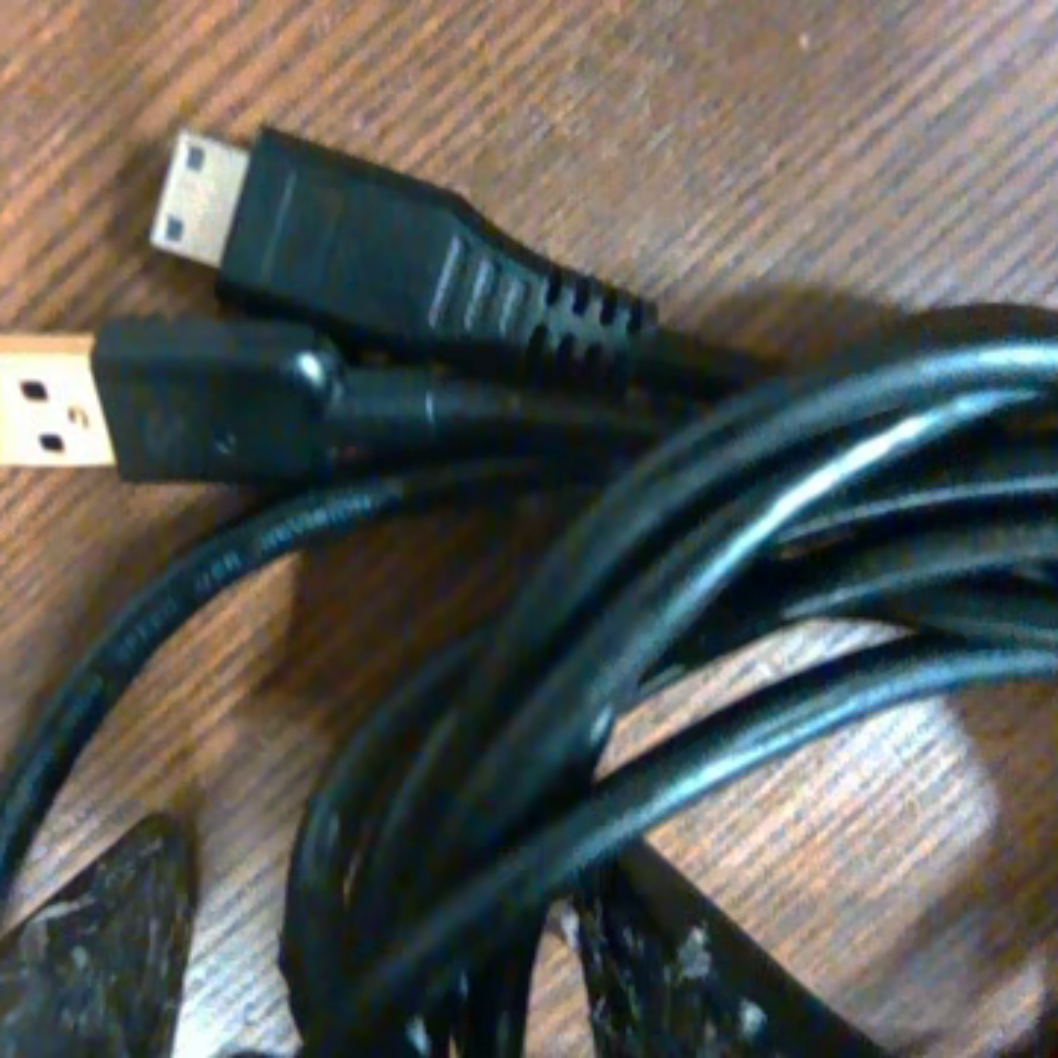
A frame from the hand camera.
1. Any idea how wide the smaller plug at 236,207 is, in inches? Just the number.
0.6
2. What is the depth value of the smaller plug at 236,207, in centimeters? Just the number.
8.6
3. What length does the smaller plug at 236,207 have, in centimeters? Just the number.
5.0
